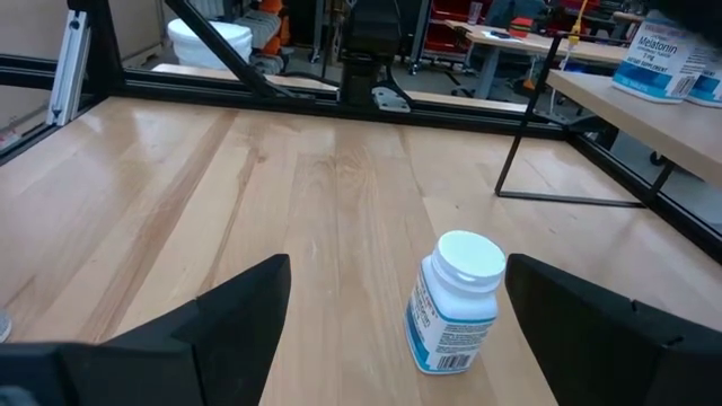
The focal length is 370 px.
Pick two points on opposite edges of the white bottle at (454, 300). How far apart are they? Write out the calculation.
Physical size ≈ 9.0 cm
Endpoints: (431, 373), (476, 235)
Size in pixels = √((476 - 431)² + (373 - 235)²) = 145 px
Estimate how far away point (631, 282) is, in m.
0.327
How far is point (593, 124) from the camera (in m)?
0.605
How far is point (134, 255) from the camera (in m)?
0.275
